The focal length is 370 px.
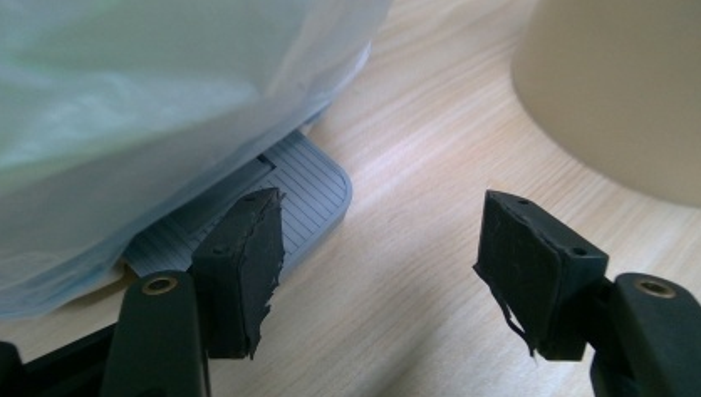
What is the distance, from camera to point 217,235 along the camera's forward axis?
2.90 inches

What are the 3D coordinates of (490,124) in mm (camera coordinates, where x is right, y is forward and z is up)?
(68, 177, 36)

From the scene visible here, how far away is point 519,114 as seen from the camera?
0.18 meters

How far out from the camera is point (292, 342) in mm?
111

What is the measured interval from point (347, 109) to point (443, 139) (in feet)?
0.15

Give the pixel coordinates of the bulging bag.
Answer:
(148, 106)

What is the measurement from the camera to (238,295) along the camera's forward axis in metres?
0.07

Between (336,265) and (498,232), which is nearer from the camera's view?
(498,232)

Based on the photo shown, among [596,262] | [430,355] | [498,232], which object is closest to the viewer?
[596,262]

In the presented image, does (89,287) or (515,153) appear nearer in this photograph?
(89,287)

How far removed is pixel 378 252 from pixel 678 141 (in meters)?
0.13

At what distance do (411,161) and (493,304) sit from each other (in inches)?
2.58

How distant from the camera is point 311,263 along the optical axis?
0.13 meters

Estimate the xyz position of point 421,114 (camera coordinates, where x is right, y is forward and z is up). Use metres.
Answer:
(0.034, 0.174, 0.040)

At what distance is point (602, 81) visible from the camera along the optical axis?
15.3cm

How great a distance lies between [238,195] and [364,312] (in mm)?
55

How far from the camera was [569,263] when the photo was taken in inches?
2.50

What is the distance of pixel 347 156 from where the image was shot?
153 mm
